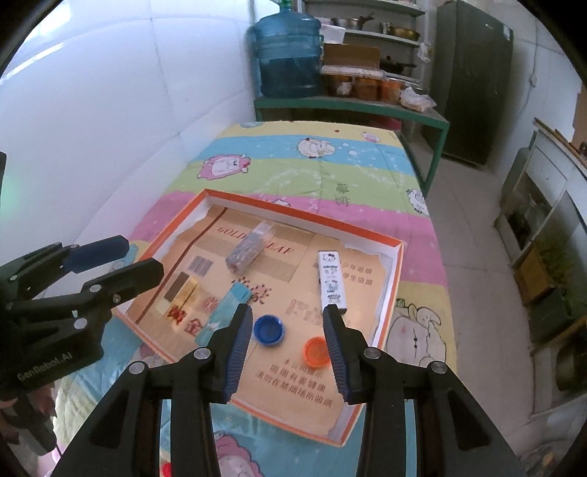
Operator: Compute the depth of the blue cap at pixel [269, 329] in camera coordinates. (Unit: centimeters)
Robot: The blue cap at pixel [269, 329] sits about 21.3 cm away.
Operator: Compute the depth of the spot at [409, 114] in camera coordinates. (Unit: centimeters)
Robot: The spot at [409, 114] sits about 66.7 cm away.
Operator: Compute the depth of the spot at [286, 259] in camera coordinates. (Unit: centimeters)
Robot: The spot at [286, 259] sits about 27.5 cm away.
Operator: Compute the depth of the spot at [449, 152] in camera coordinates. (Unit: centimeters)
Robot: The spot at [449, 152] sits about 143.5 cm away.
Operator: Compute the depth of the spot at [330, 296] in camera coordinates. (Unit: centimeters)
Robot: The spot at [330, 296] sits about 22.7 cm away.
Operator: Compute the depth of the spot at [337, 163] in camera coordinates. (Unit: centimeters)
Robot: The spot at [337, 163] sits about 41.8 cm away.
